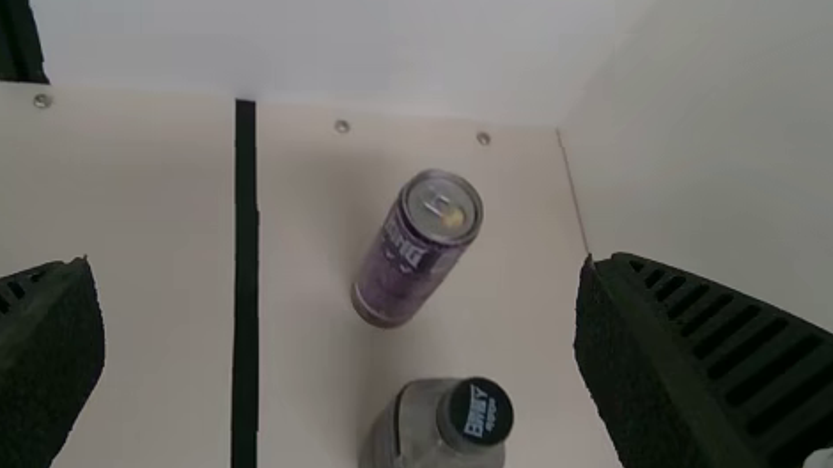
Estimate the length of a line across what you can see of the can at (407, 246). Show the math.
Physical size ≈ 5.2 cm
Edge pixels: (381, 230), (448, 270)
Size in pixels = √((448 − 381)² + (270 − 230)²) = 78 px
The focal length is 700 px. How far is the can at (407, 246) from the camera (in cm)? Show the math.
Distance from the camera = focal length × physical size / size in pixels = 700 × 5.2 / 78 = 46.7 cm
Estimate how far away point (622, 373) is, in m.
0.095
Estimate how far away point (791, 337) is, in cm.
8.3
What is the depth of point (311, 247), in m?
0.581
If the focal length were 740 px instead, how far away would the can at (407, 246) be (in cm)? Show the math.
Distance from the camera = focal length × physical size / size in pixels = 740 × 5.2 / 78 = 49.3 cm
